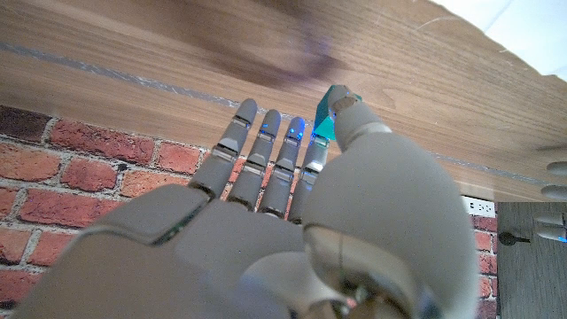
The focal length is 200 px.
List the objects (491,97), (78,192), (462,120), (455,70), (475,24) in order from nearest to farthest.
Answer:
(475,24)
(455,70)
(491,97)
(462,120)
(78,192)

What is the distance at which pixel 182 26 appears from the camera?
14.1cm

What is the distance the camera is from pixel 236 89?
0.693ft

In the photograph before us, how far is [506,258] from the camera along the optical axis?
1334mm

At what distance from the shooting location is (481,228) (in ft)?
2.319

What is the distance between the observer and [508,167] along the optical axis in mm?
320

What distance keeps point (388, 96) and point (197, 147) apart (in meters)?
0.423

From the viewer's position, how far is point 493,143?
251 millimetres

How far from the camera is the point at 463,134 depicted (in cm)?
23.6

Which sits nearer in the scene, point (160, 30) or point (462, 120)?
point (160, 30)

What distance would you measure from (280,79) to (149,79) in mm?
148

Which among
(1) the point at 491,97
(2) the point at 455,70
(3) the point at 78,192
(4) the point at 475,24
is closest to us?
(4) the point at 475,24

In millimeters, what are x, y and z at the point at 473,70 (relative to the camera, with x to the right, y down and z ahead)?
(135, -64, 142)

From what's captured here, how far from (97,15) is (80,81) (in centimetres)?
15.1

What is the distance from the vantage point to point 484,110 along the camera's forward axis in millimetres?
185

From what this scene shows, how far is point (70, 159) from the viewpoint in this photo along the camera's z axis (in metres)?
0.404

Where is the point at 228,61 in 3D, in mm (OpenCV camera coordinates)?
(-51, -84, 170)

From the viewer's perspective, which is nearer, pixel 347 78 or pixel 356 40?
pixel 356 40

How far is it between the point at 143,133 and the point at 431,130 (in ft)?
1.720

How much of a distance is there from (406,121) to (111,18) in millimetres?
282

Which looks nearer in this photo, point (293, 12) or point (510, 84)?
point (293, 12)

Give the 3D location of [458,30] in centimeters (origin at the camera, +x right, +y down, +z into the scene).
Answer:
(10.1, -7.4, 11.6)

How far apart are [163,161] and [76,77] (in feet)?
0.770
